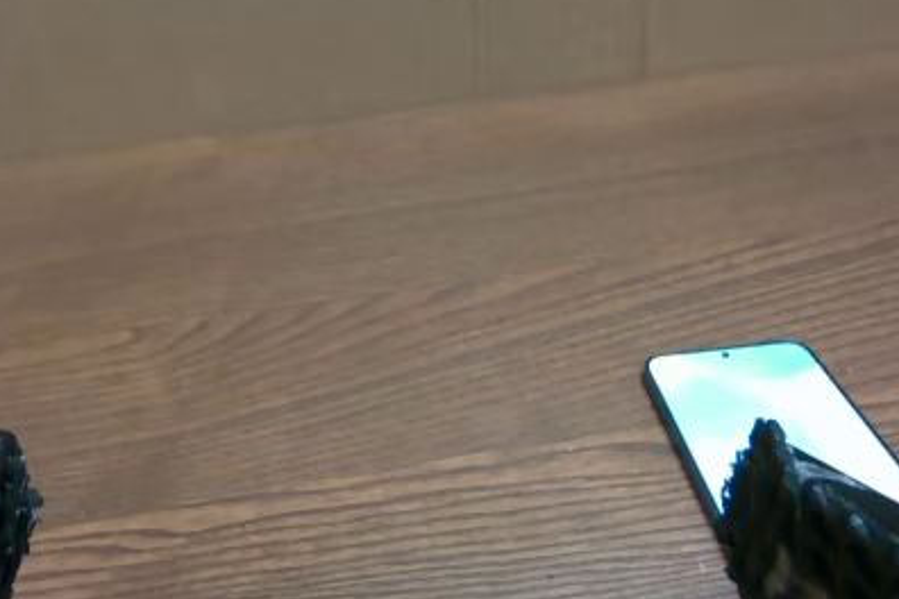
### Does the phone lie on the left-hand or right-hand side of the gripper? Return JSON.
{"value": "right"}

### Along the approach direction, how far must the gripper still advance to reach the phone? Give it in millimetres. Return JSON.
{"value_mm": 179}

